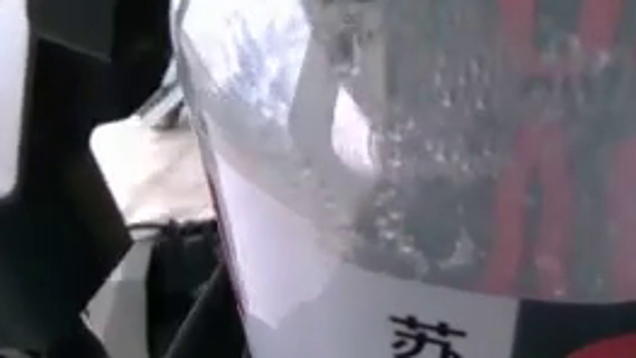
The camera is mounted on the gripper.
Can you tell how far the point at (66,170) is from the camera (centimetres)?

approx. 26.6cm

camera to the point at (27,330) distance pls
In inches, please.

approx. 11.5in

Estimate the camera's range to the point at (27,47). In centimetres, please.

approx. 22.3cm

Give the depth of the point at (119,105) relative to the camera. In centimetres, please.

approx. 25.5cm

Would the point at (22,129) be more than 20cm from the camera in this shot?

yes

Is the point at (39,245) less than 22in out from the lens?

yes

